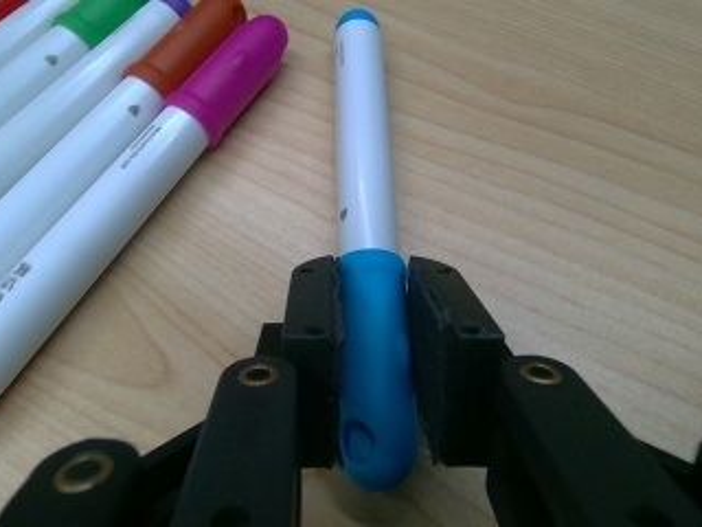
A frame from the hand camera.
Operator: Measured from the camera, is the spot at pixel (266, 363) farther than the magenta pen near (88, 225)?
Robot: No
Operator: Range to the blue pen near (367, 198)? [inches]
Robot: 3.9 inches
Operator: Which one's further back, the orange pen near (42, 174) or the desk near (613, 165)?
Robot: The desk
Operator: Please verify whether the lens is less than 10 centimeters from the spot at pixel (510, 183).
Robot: No
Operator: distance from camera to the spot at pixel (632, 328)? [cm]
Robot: 11.8 centimeters
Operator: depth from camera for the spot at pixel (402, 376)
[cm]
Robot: 8.3 centimeters
